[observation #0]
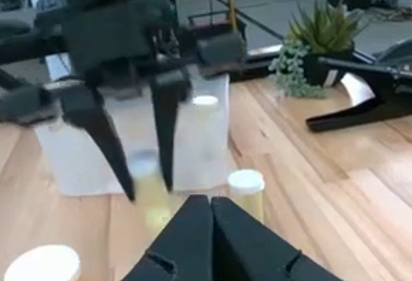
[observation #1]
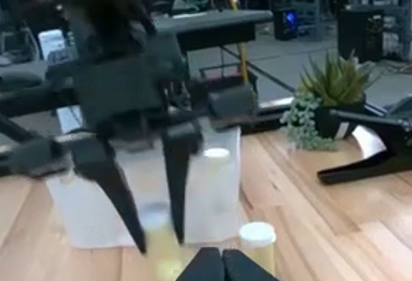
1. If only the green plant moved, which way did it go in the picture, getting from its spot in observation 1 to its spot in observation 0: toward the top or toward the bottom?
toward the top
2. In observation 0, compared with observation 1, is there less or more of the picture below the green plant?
more
